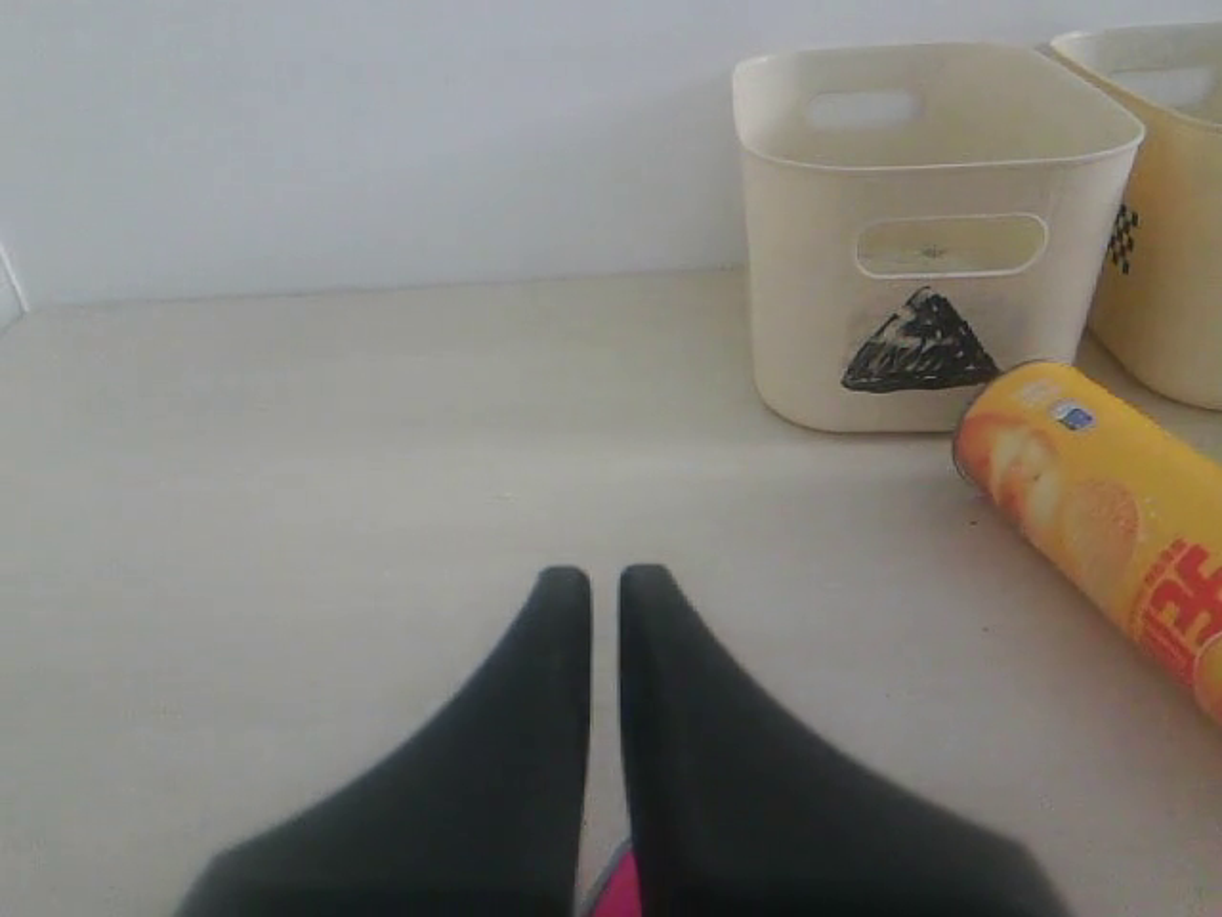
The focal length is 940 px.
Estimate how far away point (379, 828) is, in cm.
6.0
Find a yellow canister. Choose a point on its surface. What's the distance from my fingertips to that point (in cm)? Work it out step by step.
Where the fingertips would meet: pixel (620, 667), depth: about 12.0 cm
Yellow canister: pixel (1108, 518), depth: about 33.9 cm
Forward = object depth - fingertip depth = 33.9 - 12.0 = 21.9 cm
Right of the fingertips: about 17.7 cm
Down from the fingertips: about 0.5 cm
Total distance = sqrt(forward^2 + right^2 + down^2) = sqrt(21.9^2 + 17.7^2 + 0.5^2) = 28.2 cm
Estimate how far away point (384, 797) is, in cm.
6.5
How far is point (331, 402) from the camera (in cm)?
56.4
